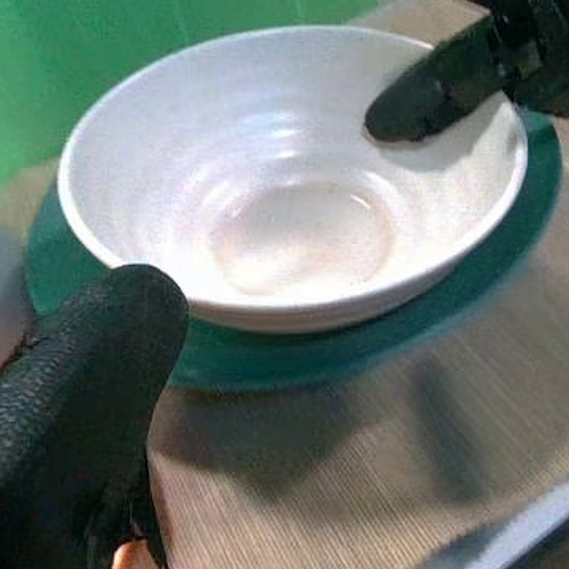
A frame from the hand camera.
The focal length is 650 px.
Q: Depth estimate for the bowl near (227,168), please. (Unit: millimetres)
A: Depth: 289 millimetres.
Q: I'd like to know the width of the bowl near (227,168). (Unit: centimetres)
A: Maybe 15.3 centimetres.
